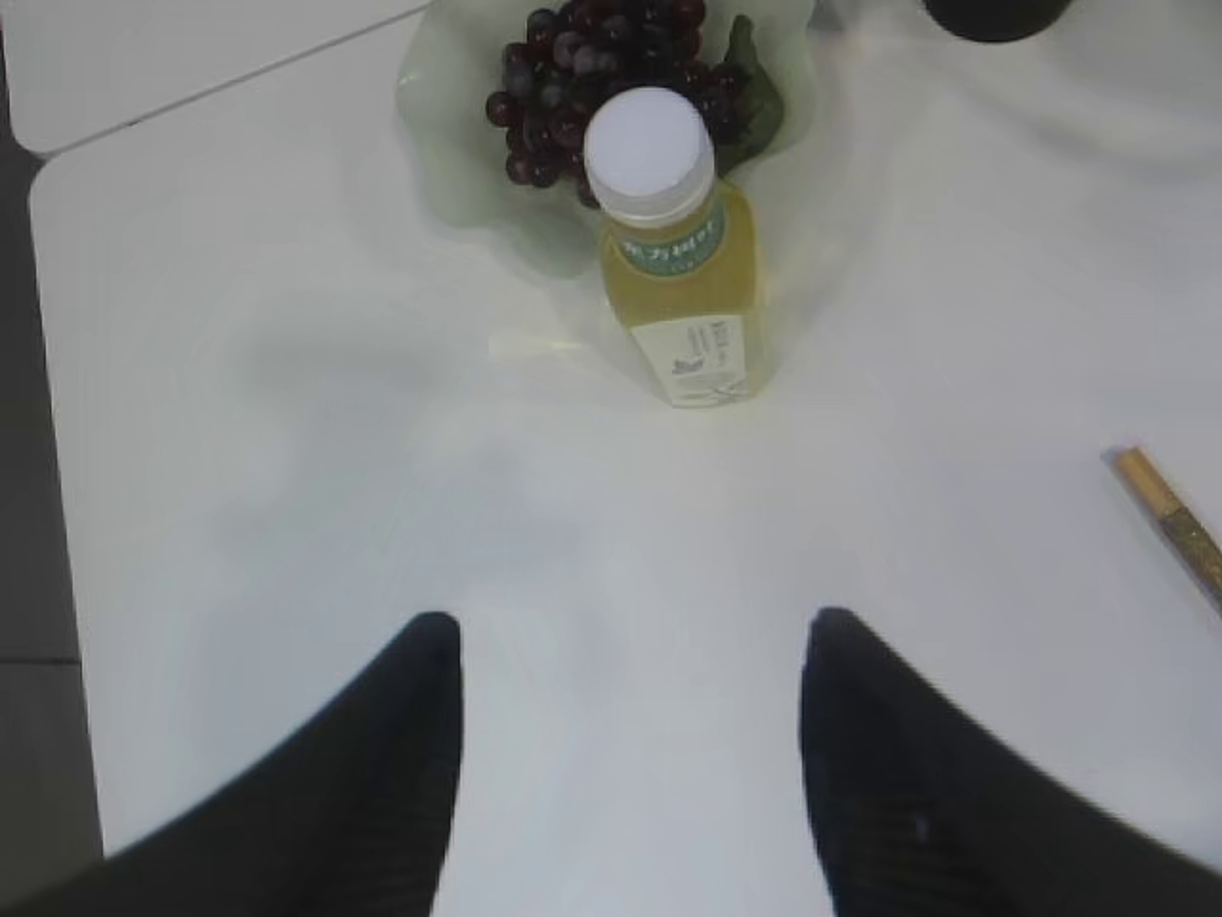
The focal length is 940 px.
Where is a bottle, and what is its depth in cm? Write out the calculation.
Location: (676, 249)
Edges: (599, 259), (754, 235)
Apparent size = √((754 − 599)² + (259 − 235)²) = 157 px
Physical size ≈ 5.9 cm
Depth = focal length × physical size / apparent size = 940 × 5.9 / 157 = 35.3 cm
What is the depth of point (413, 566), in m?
0.490
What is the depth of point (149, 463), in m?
0.537
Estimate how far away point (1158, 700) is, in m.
0.407
